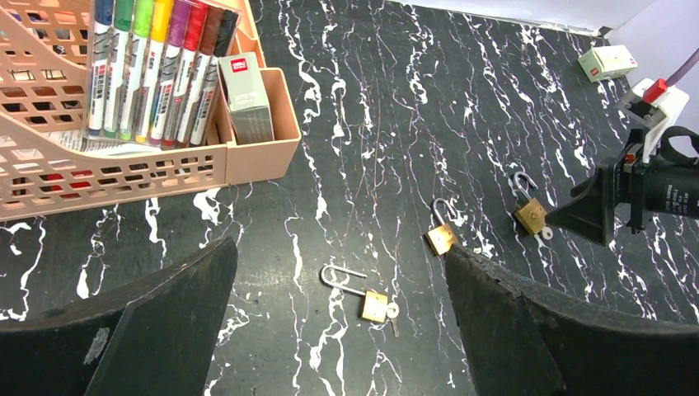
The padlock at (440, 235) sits 447 mm from the camera.
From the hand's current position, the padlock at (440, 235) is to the right.
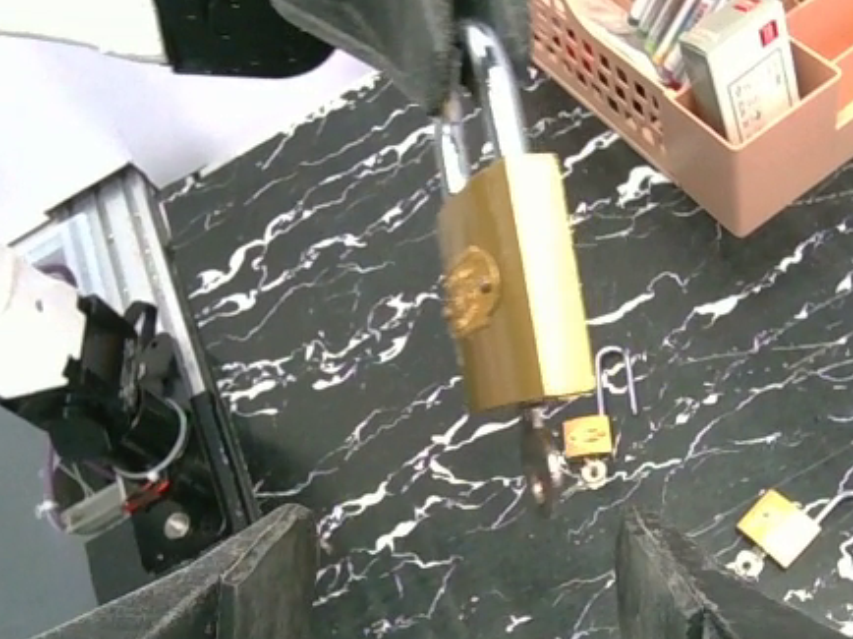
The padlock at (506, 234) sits 139 mm from the camera.
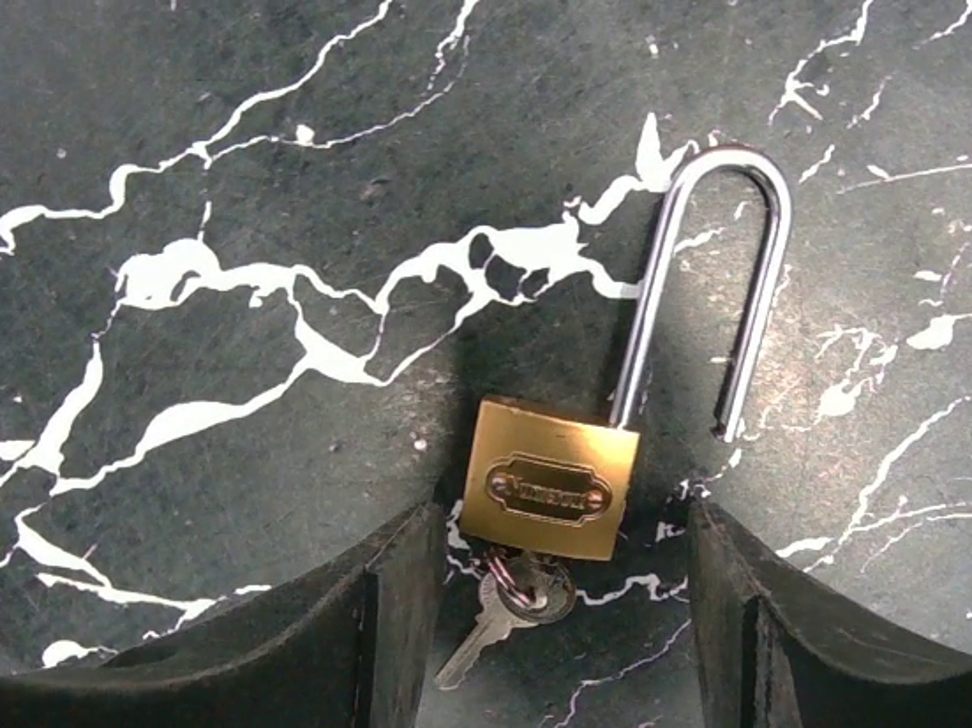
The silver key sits 159 mm from the camera.
